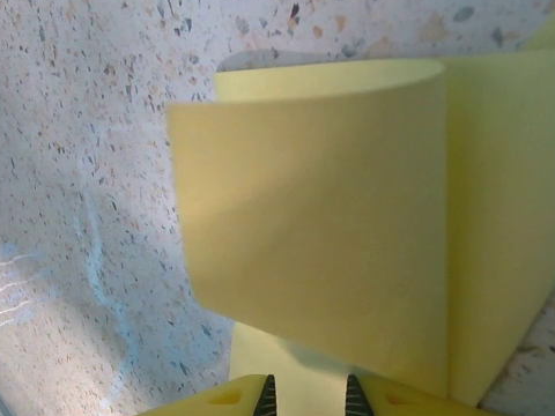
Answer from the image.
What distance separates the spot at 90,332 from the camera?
20.6cm.
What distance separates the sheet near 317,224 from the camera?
8.0cm.
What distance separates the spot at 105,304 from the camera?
18.2cm.
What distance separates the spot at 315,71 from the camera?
7.6cm.
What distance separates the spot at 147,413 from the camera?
7.2cm.
